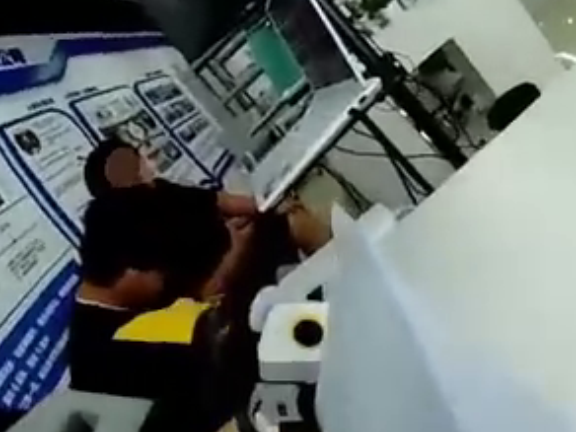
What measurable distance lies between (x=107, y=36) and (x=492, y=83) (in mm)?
3417

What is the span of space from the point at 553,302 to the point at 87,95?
307.3cm

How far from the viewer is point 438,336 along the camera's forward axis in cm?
34.1

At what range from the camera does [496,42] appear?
156.7 centimetres

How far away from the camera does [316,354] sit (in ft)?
0.967

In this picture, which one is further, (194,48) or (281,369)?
(194,48)

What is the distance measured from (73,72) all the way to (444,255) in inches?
120.82

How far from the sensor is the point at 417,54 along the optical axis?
1789 millimetres

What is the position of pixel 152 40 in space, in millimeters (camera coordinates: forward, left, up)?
(4324, 1668, 1860)

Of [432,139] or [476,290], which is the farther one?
[432,139]

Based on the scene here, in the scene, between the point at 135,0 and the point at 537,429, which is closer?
the point at 537,429

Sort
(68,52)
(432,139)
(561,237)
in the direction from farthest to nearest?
(68,52), (432,139), (561,237)

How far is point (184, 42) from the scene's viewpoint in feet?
4.545

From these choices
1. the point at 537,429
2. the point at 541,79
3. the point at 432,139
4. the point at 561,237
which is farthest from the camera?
the point at 541,79

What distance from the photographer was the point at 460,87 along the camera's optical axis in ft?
6.022

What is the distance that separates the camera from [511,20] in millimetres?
1517

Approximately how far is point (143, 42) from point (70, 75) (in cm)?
173.2

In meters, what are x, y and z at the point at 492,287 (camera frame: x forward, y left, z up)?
(0.326, -0.170, -0.068)

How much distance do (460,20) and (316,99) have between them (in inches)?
45.86

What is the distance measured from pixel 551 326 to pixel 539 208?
13.7 centimetres

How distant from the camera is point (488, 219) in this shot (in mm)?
393

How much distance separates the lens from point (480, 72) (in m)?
1.630

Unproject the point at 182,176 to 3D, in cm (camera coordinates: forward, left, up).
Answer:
(320.2, 83.9, 27.2)
